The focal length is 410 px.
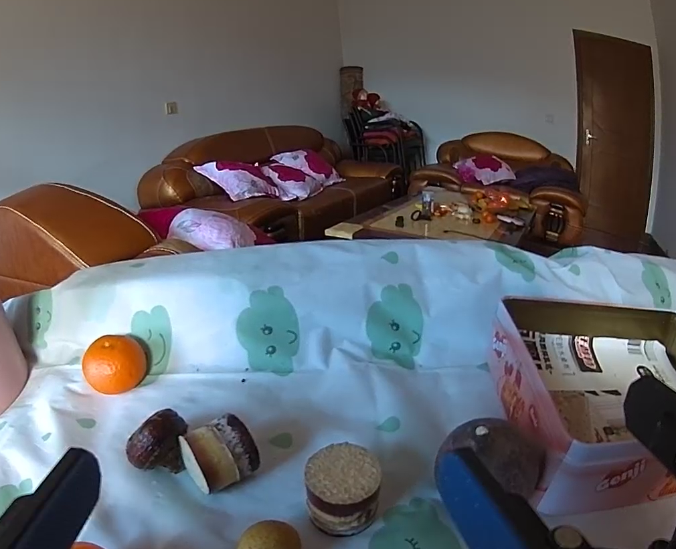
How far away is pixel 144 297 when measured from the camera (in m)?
0.29

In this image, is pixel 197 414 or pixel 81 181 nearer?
pixel 197 414

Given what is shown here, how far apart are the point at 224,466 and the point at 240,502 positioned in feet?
0.07

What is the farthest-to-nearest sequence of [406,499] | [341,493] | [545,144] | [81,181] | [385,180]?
[545,144] → [385,180] → [81,181] → [406,499] → [341,493]

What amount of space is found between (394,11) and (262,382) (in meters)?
4.84

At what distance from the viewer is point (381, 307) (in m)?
0.30

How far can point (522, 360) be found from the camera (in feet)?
0.72

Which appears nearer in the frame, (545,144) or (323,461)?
(323,461)

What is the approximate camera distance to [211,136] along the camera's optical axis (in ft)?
8.89

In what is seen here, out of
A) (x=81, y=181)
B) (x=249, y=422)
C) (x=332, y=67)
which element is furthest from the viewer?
(x=332, y=67)

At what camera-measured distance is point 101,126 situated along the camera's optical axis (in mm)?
2112

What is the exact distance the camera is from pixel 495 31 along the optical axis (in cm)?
357.2

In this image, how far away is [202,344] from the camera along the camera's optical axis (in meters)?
0.28

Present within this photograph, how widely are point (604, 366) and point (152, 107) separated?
2856 millimetres

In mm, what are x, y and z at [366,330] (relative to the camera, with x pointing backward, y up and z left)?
(-294, -40, -21)

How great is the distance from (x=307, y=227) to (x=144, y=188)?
3.541 ft

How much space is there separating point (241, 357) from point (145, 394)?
0.07 metres

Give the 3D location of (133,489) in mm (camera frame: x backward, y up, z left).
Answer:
(-169, -109, 103)

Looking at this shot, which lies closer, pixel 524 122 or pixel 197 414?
pixel 197 414

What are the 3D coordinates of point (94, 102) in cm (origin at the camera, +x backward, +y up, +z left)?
(-203.0, 112.3, 141.6)

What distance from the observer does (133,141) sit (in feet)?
7.68

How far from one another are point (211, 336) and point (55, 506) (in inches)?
8.80

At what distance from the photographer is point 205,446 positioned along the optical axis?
0.17 metres
